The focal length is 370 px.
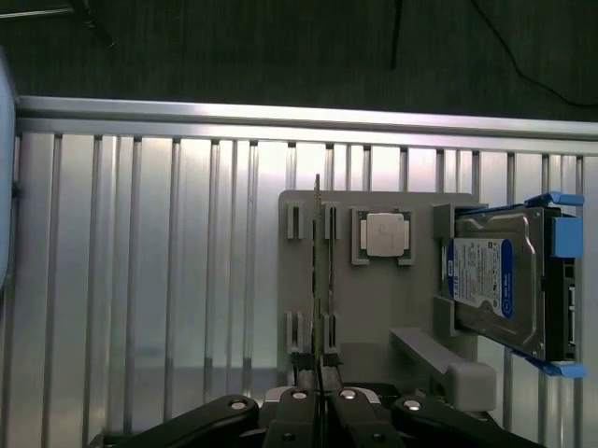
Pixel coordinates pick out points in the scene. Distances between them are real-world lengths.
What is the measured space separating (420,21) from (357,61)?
0.279 metres

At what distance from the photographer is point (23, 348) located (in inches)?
14.30

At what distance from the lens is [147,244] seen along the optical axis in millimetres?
373

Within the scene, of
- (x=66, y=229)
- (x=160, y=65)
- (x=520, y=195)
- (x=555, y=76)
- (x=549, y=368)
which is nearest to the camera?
(x=549, y=368)

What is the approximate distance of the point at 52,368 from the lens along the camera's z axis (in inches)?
14.37

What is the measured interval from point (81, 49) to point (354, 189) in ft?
4.135

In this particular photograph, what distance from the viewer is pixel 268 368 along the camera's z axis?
376 mm

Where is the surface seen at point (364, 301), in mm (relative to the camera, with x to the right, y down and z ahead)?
(68, 75, 377)

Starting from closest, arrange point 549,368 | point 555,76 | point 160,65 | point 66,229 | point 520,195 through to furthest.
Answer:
point 549,368 < point 66,229 < point 520,195 < point 160,65 < point 555,76

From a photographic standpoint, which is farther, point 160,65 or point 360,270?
point 160,65

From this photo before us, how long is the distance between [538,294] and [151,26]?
1.392 m

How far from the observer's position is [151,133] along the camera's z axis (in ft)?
1.238

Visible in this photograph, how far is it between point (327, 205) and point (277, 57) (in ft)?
3.492

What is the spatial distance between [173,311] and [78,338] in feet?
0.325

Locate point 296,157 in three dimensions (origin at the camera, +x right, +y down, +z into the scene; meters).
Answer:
(-0.002, -0.075, 0.387)

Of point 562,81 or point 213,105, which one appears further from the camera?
point 562,81

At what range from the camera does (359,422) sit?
3.56 inches

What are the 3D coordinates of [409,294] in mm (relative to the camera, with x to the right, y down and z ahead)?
(115, 69, 380)

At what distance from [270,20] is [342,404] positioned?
139.7 centimetres

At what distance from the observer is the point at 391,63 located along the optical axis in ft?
4.208

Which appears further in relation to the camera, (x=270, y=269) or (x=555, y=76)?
(x=555, y=76)

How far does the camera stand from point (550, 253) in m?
0.237

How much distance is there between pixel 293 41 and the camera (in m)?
1.262
